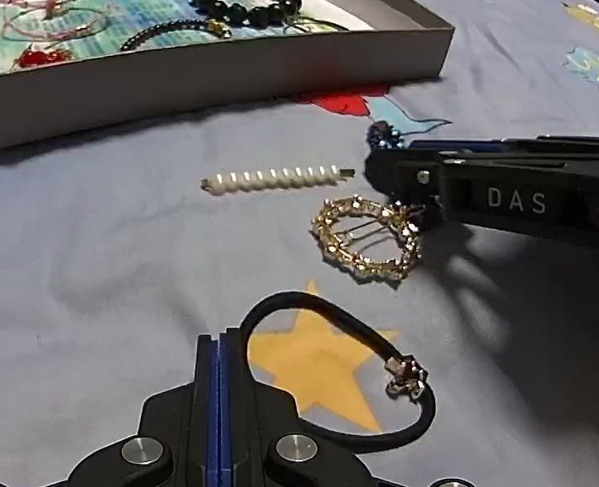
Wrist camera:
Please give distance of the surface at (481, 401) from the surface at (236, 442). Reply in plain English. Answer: From the surface at (481, 401) to the surface at (236, 442) it is 0.088 m.
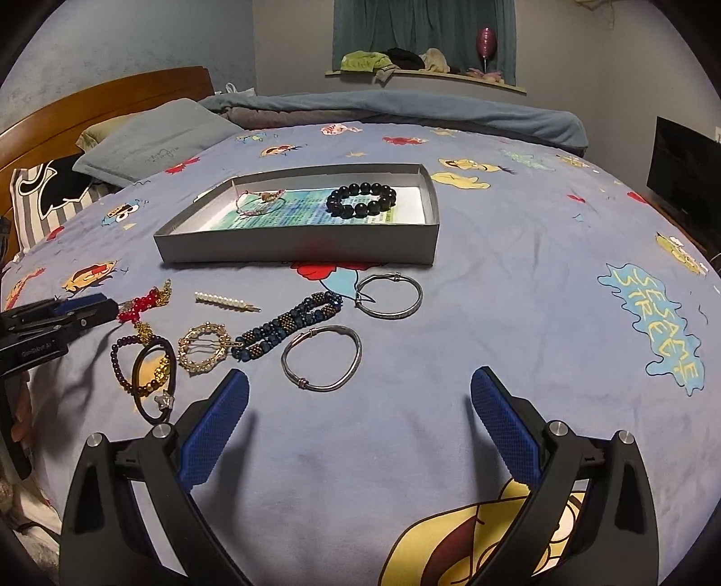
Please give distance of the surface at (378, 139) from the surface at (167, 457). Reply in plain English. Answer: From the surface at (378, 139) to the surface at (167, 457) it is 0.811 m.
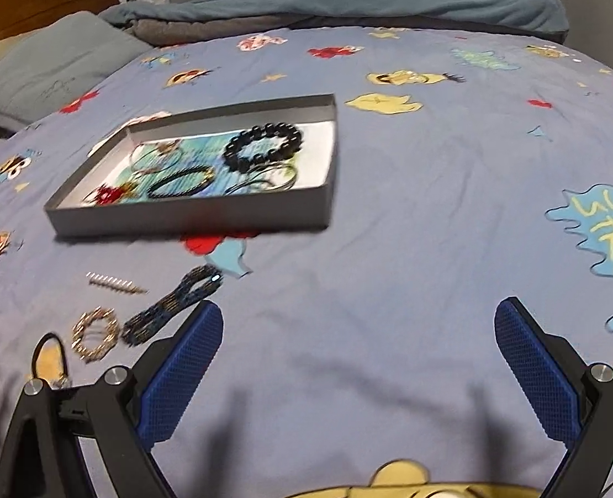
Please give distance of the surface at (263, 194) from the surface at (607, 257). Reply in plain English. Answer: From the surface at (263, 194) to the surface at (607, 257) it is 0.248 m.
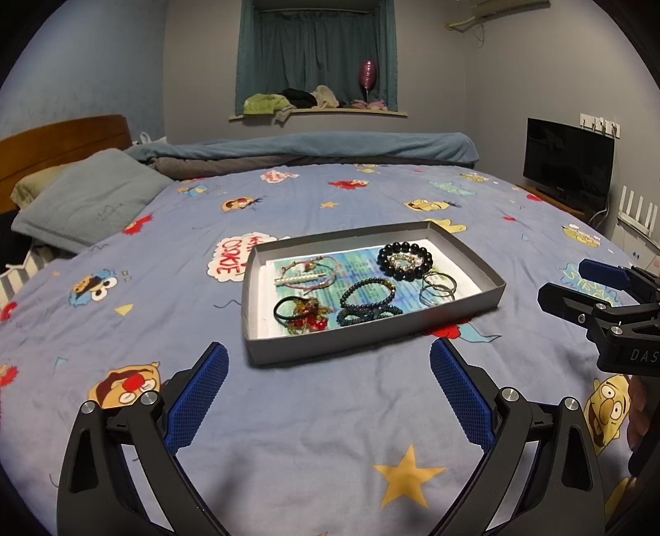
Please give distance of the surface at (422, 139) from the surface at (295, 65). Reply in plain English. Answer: From the surface at (422, 139) to the surface at (295, 65) it is 2.003 m.
